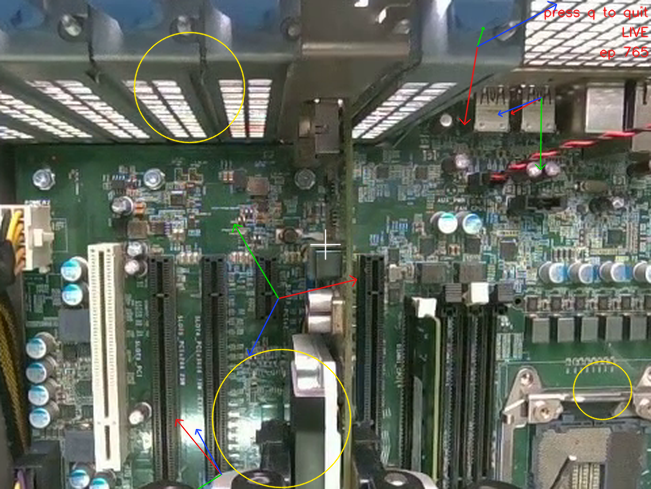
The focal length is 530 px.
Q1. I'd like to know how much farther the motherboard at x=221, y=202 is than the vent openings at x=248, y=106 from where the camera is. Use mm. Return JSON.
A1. {"estimate_mm": 67}

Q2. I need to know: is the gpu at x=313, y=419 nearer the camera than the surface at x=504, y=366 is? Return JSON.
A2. {"estimate": true}

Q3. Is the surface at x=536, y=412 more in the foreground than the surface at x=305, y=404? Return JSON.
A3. {"estimate": false}

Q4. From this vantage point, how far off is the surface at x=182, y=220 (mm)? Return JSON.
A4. {"estimate_mm": 205}

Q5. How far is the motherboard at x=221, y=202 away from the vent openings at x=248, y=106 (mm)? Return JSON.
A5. {"estimate_mm": 73}

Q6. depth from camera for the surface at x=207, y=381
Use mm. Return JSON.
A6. {"estimate_mm": 209}

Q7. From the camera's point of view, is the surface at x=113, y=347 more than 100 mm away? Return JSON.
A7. {"estimate": true}

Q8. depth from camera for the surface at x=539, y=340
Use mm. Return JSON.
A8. {"estimate_mm": 222}

